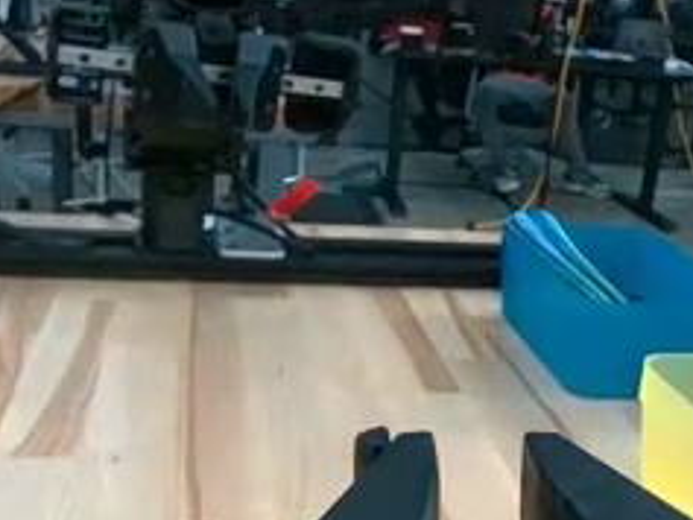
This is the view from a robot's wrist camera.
Prompt: What's the depth to the spot at pixel [574, 433]? Answer in a sentence.
Response: Measured from the camera, the spot at pixel [574, 433] is 50.6 cm away.

Prompt: What's the depth to the spot at pixel [220, 390]? Answer in a sentence.
Response: Measured from the camera, the spot at pixel [220, 390] is 52.8 cm away.

Prompt: What's the depth to the spot at pixel [97, 468]? Answer in a sentence.
Response: Measured from the camera, the spot at pixel [97, 468] is 44.2 cm away.

Prompt: What's the depth to the spot at pixel [290, 124]? Answer in a sentence.
Response: Measured from the camera, the spot at pixel [290, 124] is 60.7 cm away.

Prompt: What's the depth to the spot at pixel [244, 480]? Answer in a sentence.
Response: Measured from the camera, the spot at pixel [244, 480] is 44.2 cm away.

Prompt: What's the depth to the spot at pixel [355, 454]? Answer in a sentence.
Response: Measured from the camera, the spot at pixel [355, 454] is 45.7 cm away.

